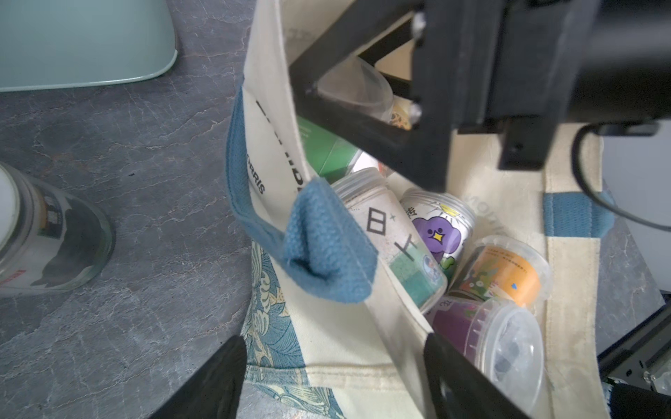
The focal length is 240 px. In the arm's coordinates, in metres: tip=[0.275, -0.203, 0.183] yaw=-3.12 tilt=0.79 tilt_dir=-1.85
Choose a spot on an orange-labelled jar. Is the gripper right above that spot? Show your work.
Orange-labelled jar: at (505, 275)
Where the gripper would land: (287, 306)
Offset right in the image ≈ 0.163 m
Offset up in the image ≈ 0.027 m
Image right, in the arm's axes = (cos(yaw), sin(yaw)) = (cos(-3.12), sin(-3.12)) = (-1.000, -0.022)
Image up, in the arm's axes = (-sin(yaw), cos(yaw)) = (0.022, -1.000)
Move = offset right × image right + offset up × image up = 0.163 × (-1.000, -0.022) + 0.027 × (0.022, -1.000) = (-0.162, -0.031) m
Goal = tip + move = (0.275, -0.203) + (-0.162, -0.031) = (0.113, -0.234) m
Distance to move = √((-0.162)² + (-0.031)²) = 0.165 m
Lined up (within 0.02 m)? 0.165 ≥ 0.02, so no
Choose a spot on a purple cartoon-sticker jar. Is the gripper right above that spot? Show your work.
Purple cartoon-sticker jar: at (439, 232)
Where the gripper would land: (287, 306)
Offset right in the image ≈ 0.127 m
Offset up in the image ≈ 0.065 m
Image right, in the arm's axes = (cos(yaw), sin(yaw)) = (cos(-3.12), sin(-3.12)) = (-1.000, -0.022)
Image up, in the arm's axes = (-sin(yaw), cos(yaw)) = (0.022, -1.000)
Move = offset right × image right + offset up × image up = 0.127 × (-1.000, -0.022) + 0.065 × (0.022, -1.000) = (-0.126, -0.068) m
Goal = tip + move = (0.275, -0.203) + (-0.126, -0.068) = (0.149, -0.271) m
Distance to move = √((-0.126)² + (-0.068)²) = 0.143 m
Lined up (within 0.02 m)? 0.143 ≥ 0.02, so no
